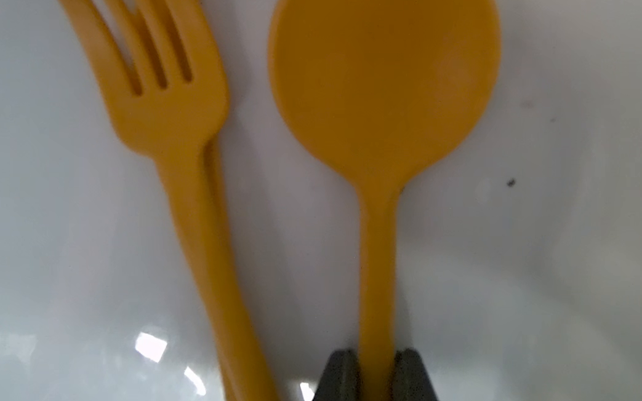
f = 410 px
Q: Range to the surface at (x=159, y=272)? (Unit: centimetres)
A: approximately 9.8 centimetres
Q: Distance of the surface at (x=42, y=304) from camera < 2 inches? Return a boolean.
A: false
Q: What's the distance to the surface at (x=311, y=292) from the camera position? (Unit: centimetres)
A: approximately 9.8 centimetres
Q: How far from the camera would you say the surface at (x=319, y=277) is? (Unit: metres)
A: approximately 0.097 metres
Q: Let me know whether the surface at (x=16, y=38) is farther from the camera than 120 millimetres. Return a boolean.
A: false
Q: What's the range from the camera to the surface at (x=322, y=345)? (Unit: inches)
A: approximately 4.0 inches
